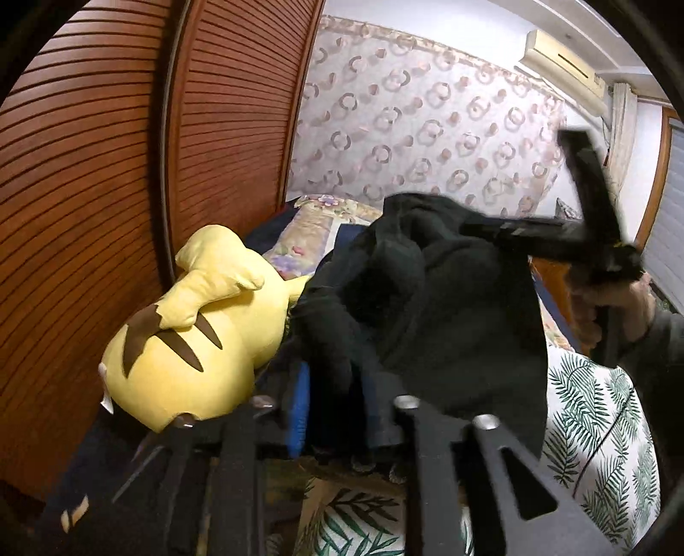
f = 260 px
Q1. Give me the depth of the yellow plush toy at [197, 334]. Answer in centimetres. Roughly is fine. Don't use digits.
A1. Thirty-one centimetres

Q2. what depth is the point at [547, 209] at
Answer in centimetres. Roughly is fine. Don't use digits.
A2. One hundred sixty-one centimetres

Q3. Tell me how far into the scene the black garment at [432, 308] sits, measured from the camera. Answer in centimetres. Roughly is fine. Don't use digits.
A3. Sixteen centimetres

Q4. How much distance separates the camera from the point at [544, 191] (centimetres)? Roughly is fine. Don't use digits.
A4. One hundred fifty-two centimetres

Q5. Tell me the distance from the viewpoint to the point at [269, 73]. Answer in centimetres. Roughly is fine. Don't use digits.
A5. Fifty-nine centimetres

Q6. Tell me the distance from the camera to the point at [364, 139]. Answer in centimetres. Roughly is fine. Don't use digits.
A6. One hundred sixty-eight centimetres

